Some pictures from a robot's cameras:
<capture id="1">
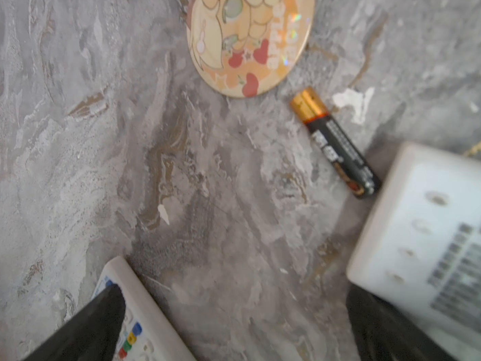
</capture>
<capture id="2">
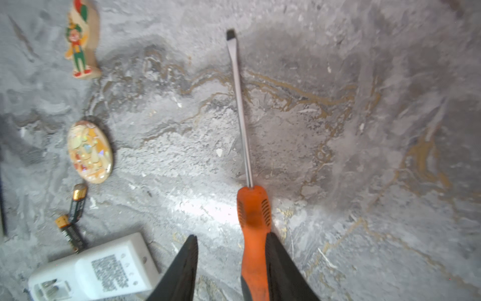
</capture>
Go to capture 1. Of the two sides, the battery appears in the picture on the right.
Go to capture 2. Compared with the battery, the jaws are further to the right in the image.
